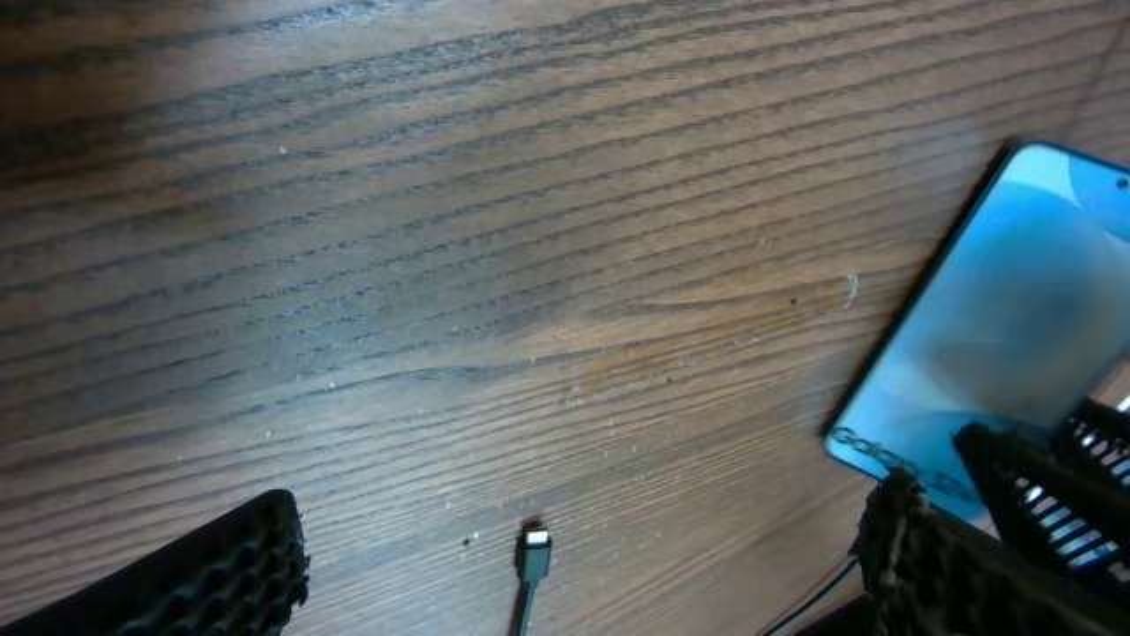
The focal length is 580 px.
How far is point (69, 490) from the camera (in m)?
0.125
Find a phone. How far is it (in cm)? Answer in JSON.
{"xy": [1010, 336], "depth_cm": 23.7}
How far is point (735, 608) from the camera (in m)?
0.363
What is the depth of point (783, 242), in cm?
18.9
